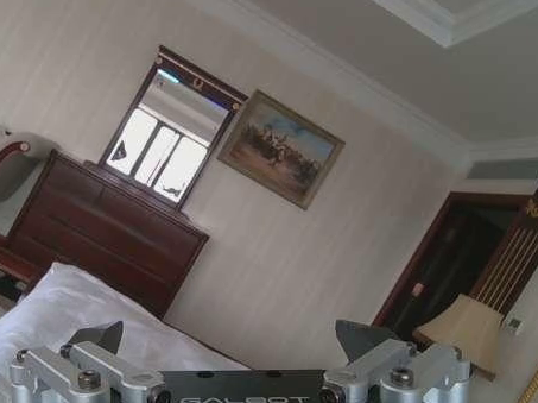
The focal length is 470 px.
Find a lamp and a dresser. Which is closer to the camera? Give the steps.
Lamp: pixel (468, 326), depth ≈ 236.6 cm
Dresser: pixel (82, 216), depth ≈ 303.1 cm
Compare the depths: 236.6 < 303.1
Answer: lamp
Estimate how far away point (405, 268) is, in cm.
372.4
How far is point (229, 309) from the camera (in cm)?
366.7
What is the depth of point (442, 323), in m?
2.45
